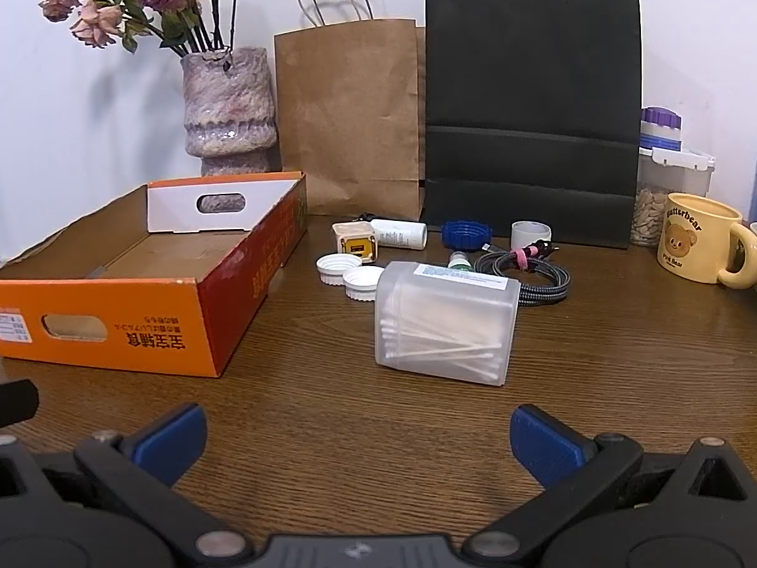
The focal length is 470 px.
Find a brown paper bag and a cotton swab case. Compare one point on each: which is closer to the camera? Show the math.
Brown paper bag: pixel (350, 120), depth: about 57.8 cm
Cotton swab case: pixel (447, 324), depth: about 27.4 cm
Comparison: 27.4 < 57.8
Answer: cotton swab case
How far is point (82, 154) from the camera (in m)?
0.819
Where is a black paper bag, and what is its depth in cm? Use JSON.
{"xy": [532, 108], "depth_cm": 47.1}
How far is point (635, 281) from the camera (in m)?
0.415
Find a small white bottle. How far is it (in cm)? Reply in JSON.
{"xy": [400, 233], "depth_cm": 49.2}
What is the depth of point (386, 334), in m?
0.289
